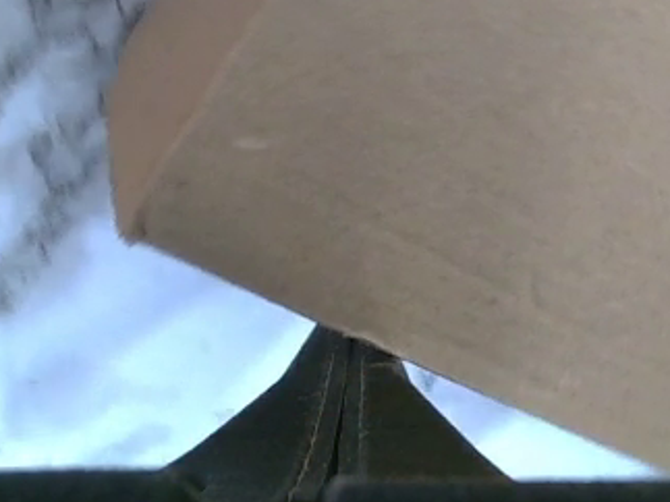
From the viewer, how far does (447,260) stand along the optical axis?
0.110m

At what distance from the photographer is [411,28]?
0.092 meters

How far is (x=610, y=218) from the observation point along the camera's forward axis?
0.113 metres

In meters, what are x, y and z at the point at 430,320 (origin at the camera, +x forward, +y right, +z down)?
(0.116, 0.014, 0.010)

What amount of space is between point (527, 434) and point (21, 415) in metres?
0.133

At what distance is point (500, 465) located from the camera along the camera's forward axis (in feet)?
0.768

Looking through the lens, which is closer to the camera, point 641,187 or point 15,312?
point 641,187

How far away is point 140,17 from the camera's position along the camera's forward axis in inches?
5.72

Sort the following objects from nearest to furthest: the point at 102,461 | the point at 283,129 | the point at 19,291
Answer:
the point at 283,129 → the point at 19,291 → the point at 102,461

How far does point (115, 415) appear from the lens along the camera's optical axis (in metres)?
0.197

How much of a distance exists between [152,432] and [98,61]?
9.4cm

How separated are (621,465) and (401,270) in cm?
17.1

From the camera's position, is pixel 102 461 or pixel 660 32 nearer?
pixel 660 32

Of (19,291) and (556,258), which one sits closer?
(556,258)

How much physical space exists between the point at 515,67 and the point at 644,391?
6.8 centimetres

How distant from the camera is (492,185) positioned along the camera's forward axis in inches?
4.14

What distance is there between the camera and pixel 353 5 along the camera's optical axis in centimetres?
9.0

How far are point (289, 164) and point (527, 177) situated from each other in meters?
0.032

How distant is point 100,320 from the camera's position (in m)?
0.181

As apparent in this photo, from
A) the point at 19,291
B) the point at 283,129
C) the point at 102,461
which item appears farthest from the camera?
the point at 102,461

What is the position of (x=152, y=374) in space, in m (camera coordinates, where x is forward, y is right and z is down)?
(0.191, -0.042, 0.028)

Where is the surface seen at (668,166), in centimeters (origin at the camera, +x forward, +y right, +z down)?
(11.1, 4.7, -1.2)
